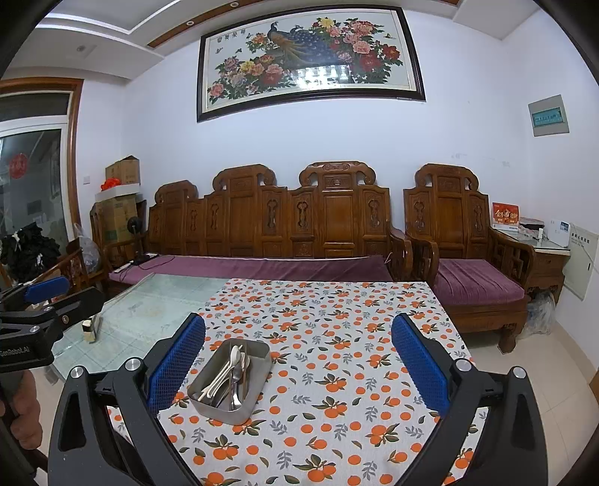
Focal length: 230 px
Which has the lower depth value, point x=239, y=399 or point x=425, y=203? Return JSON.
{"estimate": "point x=239, y=399"}
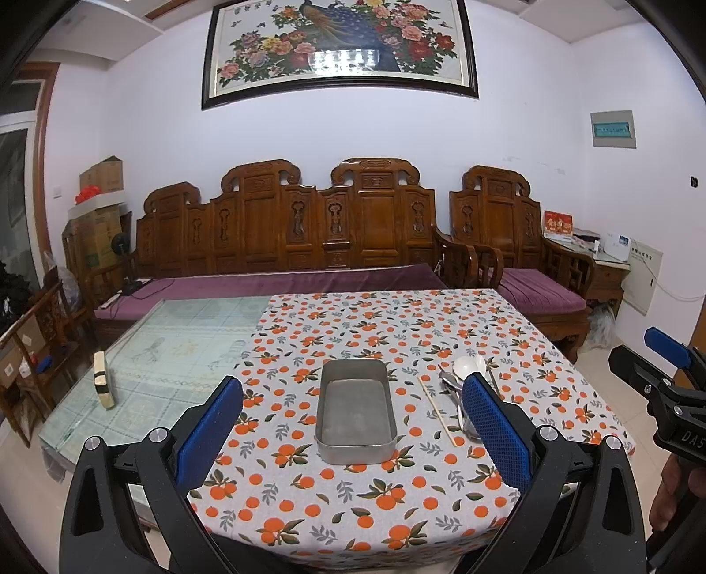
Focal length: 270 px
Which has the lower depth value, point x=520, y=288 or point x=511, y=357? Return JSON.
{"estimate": "point x=511, y=357"}
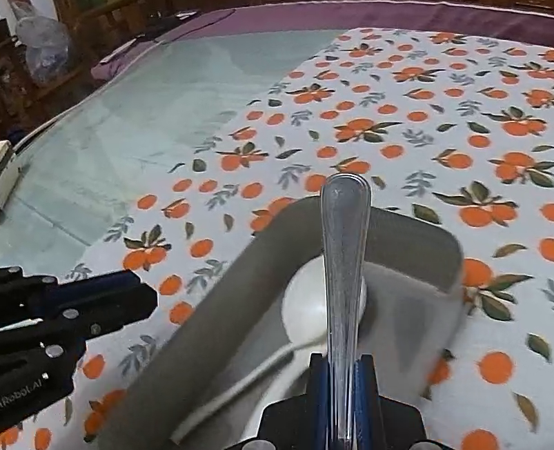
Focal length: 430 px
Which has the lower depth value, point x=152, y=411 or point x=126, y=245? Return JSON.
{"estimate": "point x=152, y=411"}
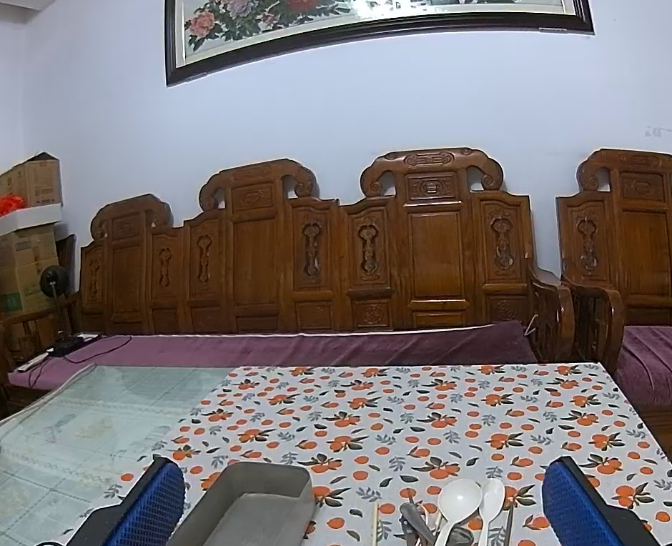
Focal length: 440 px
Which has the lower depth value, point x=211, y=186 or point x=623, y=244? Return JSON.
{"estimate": "point x=623, y=244"}
